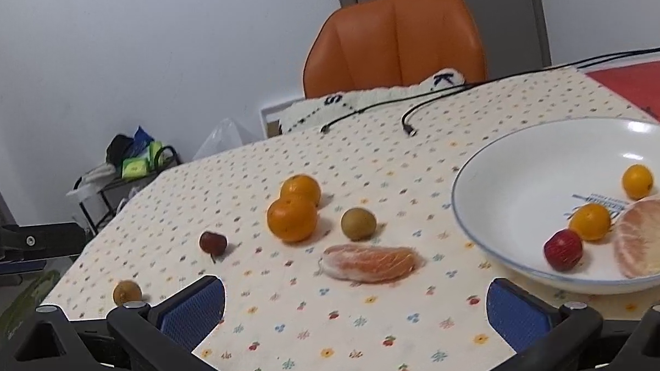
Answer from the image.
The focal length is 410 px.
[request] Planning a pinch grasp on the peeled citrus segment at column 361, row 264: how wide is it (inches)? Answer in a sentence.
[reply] The width across the peeled citrus segment at column 361, row 264 works out to 1.0in.
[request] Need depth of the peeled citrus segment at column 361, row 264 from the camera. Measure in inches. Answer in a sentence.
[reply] The peeled citrus segment at column 361, row 264 has a depth from the camera of 10.8in.
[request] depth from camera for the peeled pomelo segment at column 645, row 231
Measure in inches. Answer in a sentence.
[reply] The peeled pomelo segment at column 645, row 231 has a depth from the camera of 7.8in.
